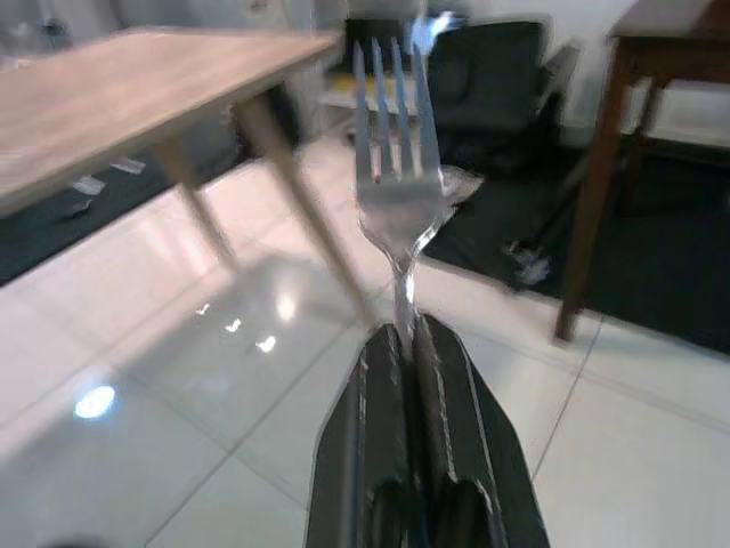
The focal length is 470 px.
Query: Tell me the distance from the camera to the surface at (260, 417). I need it in meters. Answer in a sentence.
Result: It's 0.945 m away.
Query: What's the z-distance of the surface at (114, 354) from the camera in meters? Tell me briefly.
Result: Depth: 1.131 m.
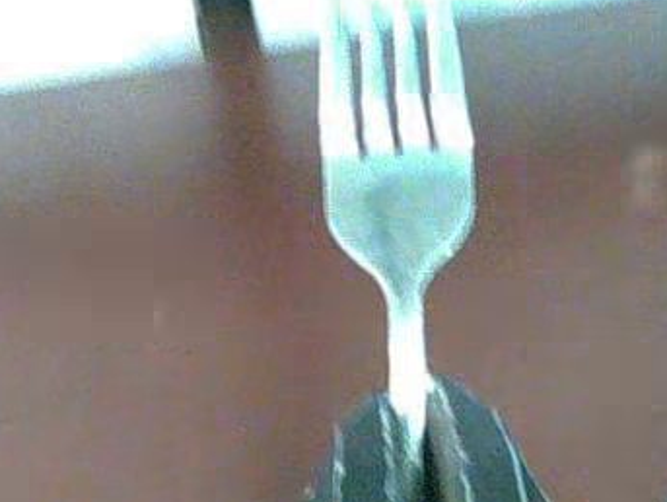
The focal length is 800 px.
Query: Tell me the distance from the camera to the surface at (419, 462). I need it in meters. Answer in a sentence.
Result: It's 0.083 m away.
Query: What's the z-distance of the fork at (395, 156) from the camera in meters? Tell me briefly.
Result: Depth: 0.122 m.
